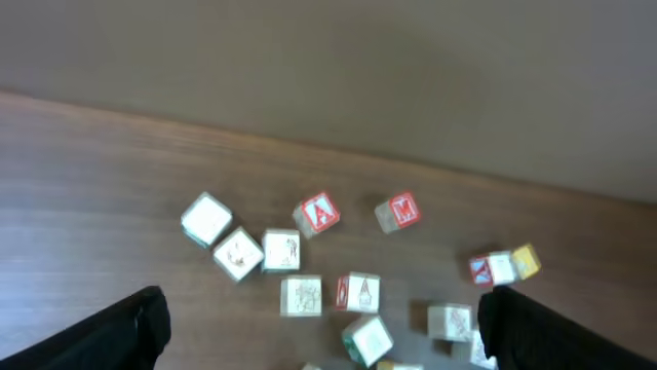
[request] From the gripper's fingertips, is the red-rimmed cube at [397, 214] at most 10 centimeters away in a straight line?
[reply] No.
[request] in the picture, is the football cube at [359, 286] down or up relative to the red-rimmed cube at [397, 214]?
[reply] down
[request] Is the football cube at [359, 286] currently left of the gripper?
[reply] No.
